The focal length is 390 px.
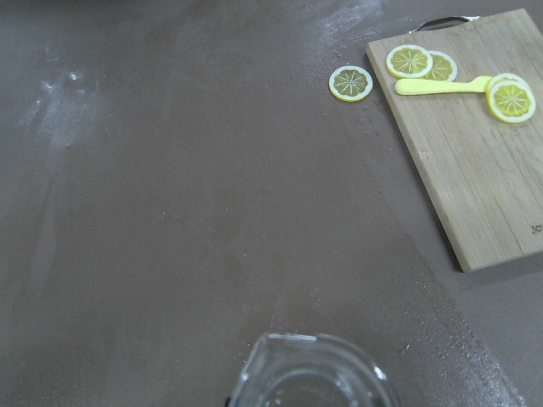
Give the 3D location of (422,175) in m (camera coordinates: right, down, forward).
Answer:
(0.181, -0.032, 0.471)

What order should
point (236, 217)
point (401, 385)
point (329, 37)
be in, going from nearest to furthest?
point (401, 385)
point (236, 217)
point (329, 37)

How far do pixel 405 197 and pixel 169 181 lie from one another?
29.0 centimetres

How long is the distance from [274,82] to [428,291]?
33.1 centimetres

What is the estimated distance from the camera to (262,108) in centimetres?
52.5

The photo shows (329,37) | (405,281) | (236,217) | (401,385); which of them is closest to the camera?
(401,385)

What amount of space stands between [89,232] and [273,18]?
39.8 centimetres

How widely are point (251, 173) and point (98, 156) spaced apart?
0.198 metres

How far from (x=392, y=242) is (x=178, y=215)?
0.253 m

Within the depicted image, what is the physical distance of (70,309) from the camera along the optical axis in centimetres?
43.1

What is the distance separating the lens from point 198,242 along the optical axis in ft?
1.498

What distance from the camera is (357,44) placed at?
56.2cm

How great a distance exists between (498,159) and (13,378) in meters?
0.593

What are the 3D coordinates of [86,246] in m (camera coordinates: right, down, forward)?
(-0.218, 0.052, 0.458)

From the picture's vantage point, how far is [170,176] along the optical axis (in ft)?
1.606

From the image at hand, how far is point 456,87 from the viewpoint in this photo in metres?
0.499

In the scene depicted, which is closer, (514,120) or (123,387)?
(123,387)

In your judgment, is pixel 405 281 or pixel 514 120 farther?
pixel 514 120

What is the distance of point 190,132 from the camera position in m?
0.513

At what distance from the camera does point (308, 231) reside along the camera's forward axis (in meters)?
0.459

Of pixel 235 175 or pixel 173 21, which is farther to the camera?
pixel 173 21

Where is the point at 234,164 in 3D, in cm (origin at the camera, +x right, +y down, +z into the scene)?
(-4.8, -4.7, 49.4)

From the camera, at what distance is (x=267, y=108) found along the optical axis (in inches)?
20.66
